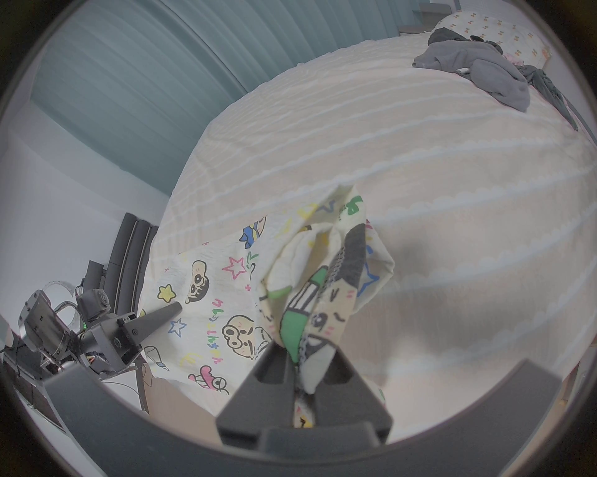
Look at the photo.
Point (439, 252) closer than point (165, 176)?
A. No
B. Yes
B
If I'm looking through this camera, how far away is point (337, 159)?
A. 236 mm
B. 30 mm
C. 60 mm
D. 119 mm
A
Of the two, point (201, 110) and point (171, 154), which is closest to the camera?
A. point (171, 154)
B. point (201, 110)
B
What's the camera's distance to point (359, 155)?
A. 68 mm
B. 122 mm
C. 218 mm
C
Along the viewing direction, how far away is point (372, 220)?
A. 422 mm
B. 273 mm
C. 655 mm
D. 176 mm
D
